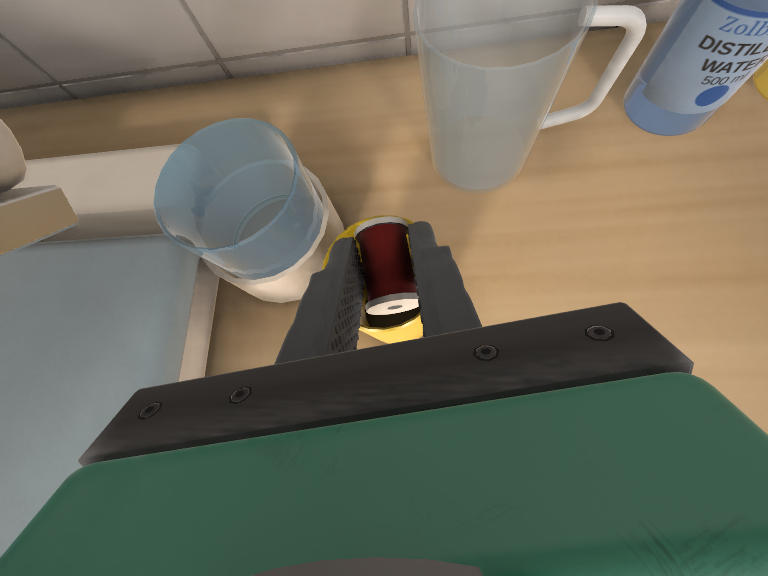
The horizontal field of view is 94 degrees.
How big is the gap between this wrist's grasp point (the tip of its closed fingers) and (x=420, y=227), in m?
0.026

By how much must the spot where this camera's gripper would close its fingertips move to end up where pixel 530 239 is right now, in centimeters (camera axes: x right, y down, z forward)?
(11.9, -2.1, 10.7)

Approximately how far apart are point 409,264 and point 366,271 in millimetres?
21

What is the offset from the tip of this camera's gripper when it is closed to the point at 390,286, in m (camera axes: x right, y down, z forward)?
(0.002, 0.018, -0.021)

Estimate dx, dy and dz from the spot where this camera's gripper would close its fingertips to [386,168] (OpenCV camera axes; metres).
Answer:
(0.002, -0.093, 0.148)

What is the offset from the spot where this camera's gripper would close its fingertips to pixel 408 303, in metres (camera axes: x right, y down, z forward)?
(0.011, 0.026, -0.014)

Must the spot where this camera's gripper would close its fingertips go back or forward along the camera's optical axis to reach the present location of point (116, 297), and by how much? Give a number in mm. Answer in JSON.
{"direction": "forward", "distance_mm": 30}

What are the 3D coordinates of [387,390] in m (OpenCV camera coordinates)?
(0.001, 0.019, 0.065)

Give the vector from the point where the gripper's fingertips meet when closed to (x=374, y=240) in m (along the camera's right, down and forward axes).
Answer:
(-0.005, -0.004, -0.013)

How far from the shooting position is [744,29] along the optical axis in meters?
0.214

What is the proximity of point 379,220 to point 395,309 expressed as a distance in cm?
4.5

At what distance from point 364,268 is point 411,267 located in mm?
23

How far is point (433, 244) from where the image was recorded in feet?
0.484

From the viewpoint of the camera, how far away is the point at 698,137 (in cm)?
29.7

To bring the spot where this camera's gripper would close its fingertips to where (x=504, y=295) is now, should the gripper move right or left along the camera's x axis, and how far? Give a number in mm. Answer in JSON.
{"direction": "right", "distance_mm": 94}

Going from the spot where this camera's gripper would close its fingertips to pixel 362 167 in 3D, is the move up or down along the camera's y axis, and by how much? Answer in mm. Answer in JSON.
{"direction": "up", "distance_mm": 95}

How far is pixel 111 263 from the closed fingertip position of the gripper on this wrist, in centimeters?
17.5

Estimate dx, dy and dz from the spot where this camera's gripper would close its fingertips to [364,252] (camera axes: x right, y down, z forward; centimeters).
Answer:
(-1.0, 0.2, -1.0)

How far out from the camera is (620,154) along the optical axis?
0.303 m

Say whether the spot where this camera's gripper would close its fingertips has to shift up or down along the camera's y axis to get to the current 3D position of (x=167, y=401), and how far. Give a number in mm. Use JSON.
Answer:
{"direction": "down", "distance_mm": 44}
